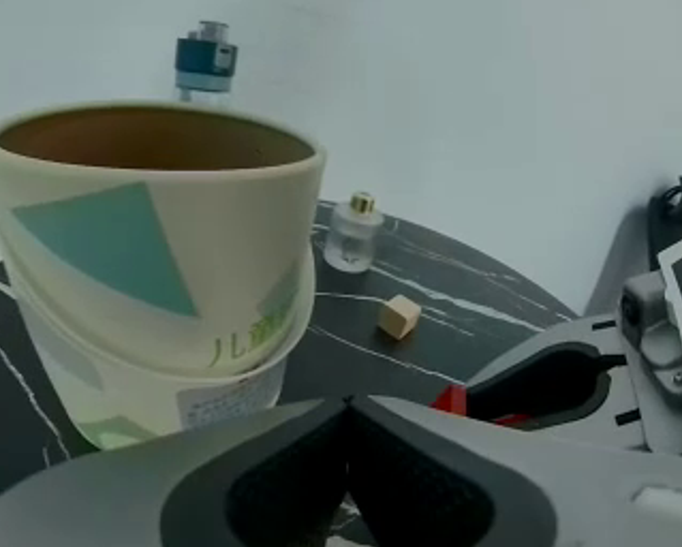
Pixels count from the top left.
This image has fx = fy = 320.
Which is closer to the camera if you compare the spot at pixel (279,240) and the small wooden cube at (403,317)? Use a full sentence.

From the camera's viewpoint, the closer of the spot at pixel (279,240) and the small wooden cube at (403,317) is the spot at pixel (279,240).

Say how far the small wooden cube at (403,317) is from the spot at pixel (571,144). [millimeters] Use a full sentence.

The segment joining the small wooden cube at (403,317) and the spot at pixel (571,144) has a length of 825 millimeters.

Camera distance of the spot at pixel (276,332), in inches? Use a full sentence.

Relative to the camera, the spot at pixel (276,332) sits at a depth of 6.8 inches.

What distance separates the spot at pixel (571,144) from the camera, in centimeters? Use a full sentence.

The camera sees the spot at pixel (571,144) at a depth of 74.1 centimeters.

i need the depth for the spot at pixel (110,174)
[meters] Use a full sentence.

In camera coordinates, the spot at pixel (110,174) has a depth of 0.086 meters.

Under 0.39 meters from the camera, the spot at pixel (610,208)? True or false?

false

